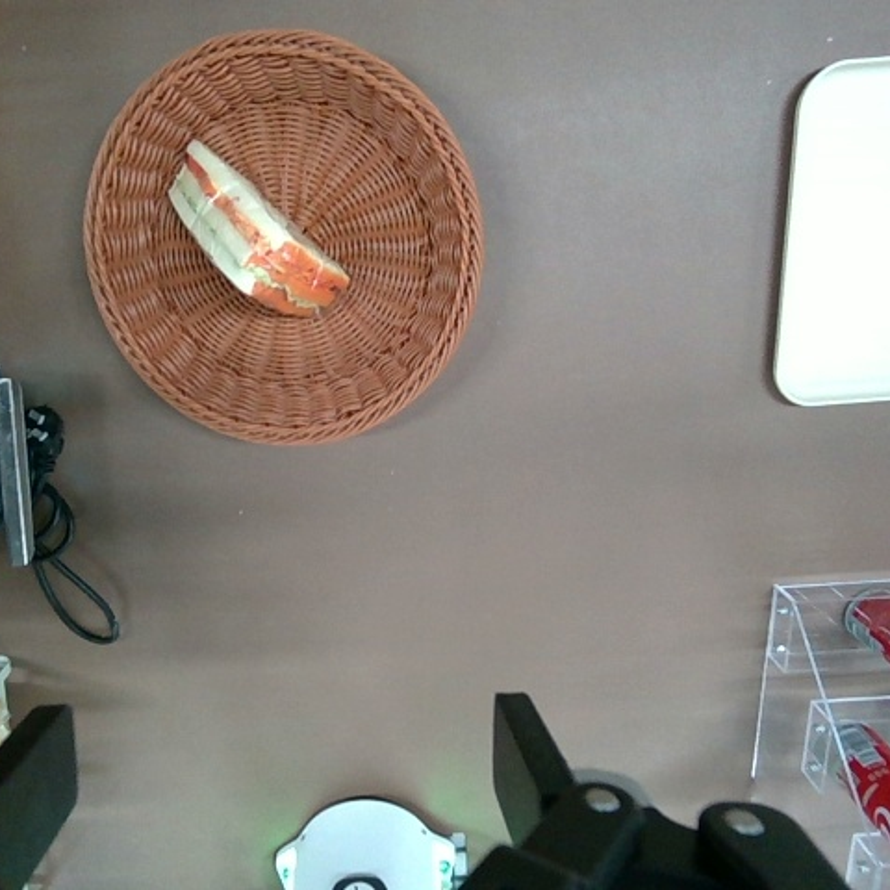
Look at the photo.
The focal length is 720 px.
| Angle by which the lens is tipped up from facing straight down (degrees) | 16 |
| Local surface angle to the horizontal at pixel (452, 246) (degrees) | 53 |
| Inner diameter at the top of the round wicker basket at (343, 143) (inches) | 11 |
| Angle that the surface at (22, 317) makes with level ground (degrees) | 0 |
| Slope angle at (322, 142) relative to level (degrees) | 8 |
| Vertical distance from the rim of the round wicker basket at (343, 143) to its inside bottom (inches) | 2 |
